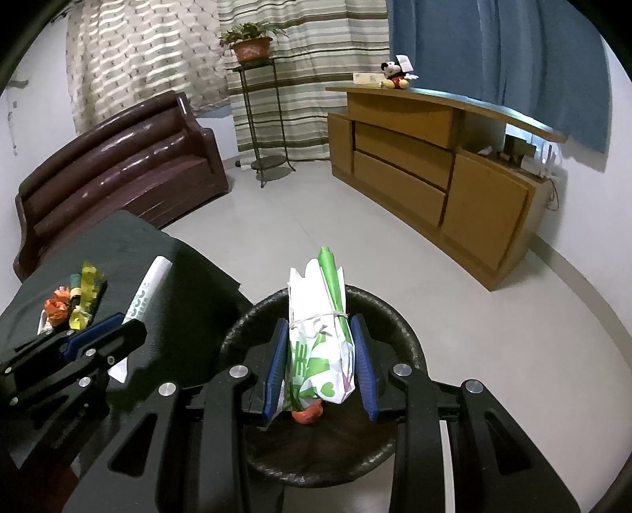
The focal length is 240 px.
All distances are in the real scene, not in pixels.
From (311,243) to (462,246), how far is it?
2.305 feet

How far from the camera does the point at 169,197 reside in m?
1.402

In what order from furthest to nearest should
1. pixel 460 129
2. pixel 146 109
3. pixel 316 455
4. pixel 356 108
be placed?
pixel 146 109 > pixel 356 108 > pixel 460 129 > pixel 316 455

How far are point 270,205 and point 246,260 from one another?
19.86 inches

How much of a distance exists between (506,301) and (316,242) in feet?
3.027

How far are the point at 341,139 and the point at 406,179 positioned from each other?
56.7 cm

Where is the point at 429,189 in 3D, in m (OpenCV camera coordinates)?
(0.470, -0.333, 0.940)

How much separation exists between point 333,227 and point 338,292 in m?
1.164

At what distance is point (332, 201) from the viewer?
1454 mm

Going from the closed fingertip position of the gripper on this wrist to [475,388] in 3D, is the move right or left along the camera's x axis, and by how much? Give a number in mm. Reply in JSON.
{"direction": "right", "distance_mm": 51}

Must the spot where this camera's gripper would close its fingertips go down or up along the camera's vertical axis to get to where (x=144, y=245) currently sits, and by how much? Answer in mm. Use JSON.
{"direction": "up", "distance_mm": 64}

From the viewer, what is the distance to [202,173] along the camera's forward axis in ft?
4.876

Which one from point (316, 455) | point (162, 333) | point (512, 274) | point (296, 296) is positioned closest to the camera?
point (296, 296)

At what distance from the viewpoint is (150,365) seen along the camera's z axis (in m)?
0.142

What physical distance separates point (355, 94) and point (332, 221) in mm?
705

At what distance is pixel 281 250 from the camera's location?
1.163 metres

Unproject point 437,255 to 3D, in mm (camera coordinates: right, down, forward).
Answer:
(532, -47, 1020)

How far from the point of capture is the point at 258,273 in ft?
3.495

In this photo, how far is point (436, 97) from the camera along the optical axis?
2.026 ft

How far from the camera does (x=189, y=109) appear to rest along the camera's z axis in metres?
1.535

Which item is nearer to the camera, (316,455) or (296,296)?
(296,296)

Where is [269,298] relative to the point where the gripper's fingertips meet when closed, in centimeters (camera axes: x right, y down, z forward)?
(-6.9, 0.7, 18.5)

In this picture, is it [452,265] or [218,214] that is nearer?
[452,265]

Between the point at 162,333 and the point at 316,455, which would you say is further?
the point at 316,455

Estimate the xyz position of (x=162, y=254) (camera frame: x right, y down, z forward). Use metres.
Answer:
(-0.180, -0.013, 0.236)

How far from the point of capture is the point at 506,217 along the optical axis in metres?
0.639

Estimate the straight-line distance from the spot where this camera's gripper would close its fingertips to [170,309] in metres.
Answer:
0.155
